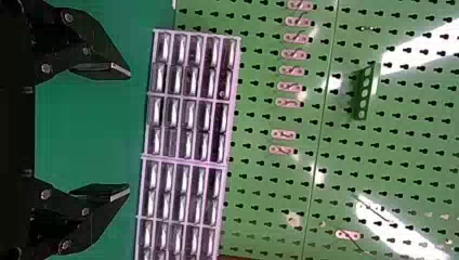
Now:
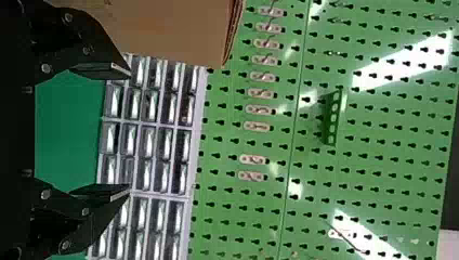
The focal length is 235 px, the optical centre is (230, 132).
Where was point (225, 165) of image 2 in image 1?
[257, 139]
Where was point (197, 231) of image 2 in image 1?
[231, 200]
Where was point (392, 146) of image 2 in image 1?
[424, 122]
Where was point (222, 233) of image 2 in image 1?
[254, 203]
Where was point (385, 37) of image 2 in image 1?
[423, 9]
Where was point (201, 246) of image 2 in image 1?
[235, 214]
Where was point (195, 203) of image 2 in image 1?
[229, 174]
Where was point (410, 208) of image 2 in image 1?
[441, 184]
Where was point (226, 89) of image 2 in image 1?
[258, 67]
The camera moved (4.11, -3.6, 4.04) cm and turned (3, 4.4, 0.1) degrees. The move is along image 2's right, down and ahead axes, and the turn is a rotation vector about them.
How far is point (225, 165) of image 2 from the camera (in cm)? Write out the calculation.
Same point in image 1: (257, 139)
Lens distortion: small
Corrected for the turn = (257, 139) rotated by (-3, -4.4, -0.1) degrees = (239, 151)
Shift in x = 239 - 225 = 14 px
Pixels from centre = 239 - 230 = 9 px
Depth = (focal length * move right - pixels from centre * move ahead) / shift = (235 * 4.11 - 9 * 4.04) / 14 = (965.85 - 36.36) / 14 = 929.49 / 14 = 66.4 cm
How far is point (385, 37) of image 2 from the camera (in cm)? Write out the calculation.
Same point in image 1: (423, 9)
Lens distortion: small
Corrected for the turn = (423, 9) rotated by (-3, -4.4, -0.1) degrees = (390, 30)
Shift in y = 30 - 37 = -7 px, too small to triangulate
Estimated depth: about 69.7 cm
